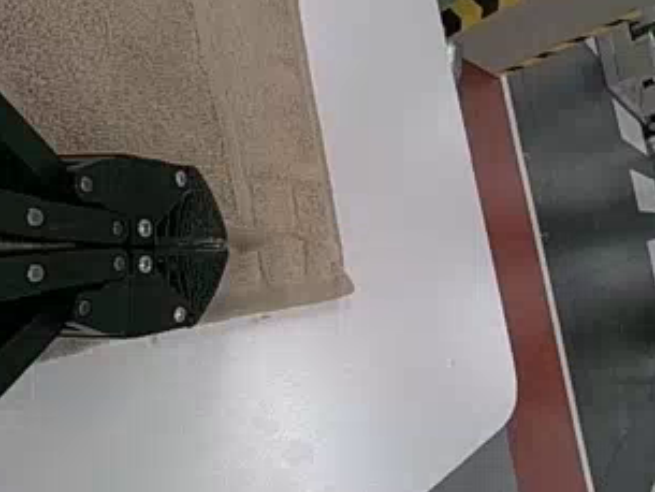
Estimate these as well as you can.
camera-to-surface at (647, 331) minus camera-to-surface at (615, 471)?
[A] 1.46 m [B] 0.75 m [C] 2.85 m
=> A
is the surface at (615, 200) behind the surface at (593, 31) depth-wise
[A] No [B] Yes
=> B
Find the distance between the surface at (537, 308) and the surface at (615, 471).
[A] 2.56 m [B] 0.80 m [C] 1.43 m [D] 0.45 m
=> C
From where this photo was taken, how far away is the surface at (248, 447)?
[A] 0.11 m [B] 0.23 m
=> B
For this image, determine the depth of the surface at (510, 121).
[A] 6.15 m [B] 13.27 m [C] 1.32 m [D] 2.85 m
=> D
Please estimate how far the surface at (593, 31) lies from the surface at (647, 331).
[A] 1.95 m [B] 1.09 m [C] 3.48 m
=> C
So how far away from us is the surface at (537, 308) in this picture?
[A] 0.70 m [B] 1.34 m [C] 5.02 m [D] 2.60 m
=> D
Using depth, how far is the surface at (615, 200) from the surface at (248, 447)?
[A] 5.27 m [B] 10.33 m
=> A
